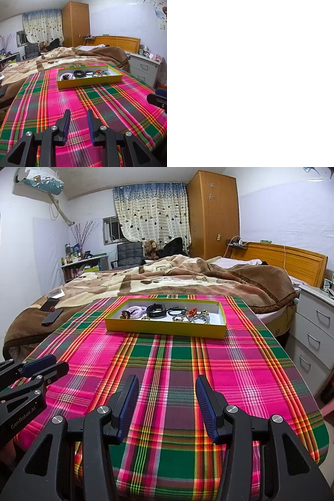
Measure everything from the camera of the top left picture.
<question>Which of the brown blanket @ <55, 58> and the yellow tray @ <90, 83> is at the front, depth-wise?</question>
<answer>The yellow tray</answer>
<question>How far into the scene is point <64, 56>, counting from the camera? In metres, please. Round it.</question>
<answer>Approx. 1.19 meters</answer>
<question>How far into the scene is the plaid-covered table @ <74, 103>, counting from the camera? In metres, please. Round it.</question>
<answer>Approx. 0.24 meters</answer>
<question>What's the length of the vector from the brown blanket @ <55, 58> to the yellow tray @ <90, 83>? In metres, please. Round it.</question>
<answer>Approx. 1.01 meters</answer>
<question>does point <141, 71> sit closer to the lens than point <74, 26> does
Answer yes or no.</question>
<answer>Yes</answer>
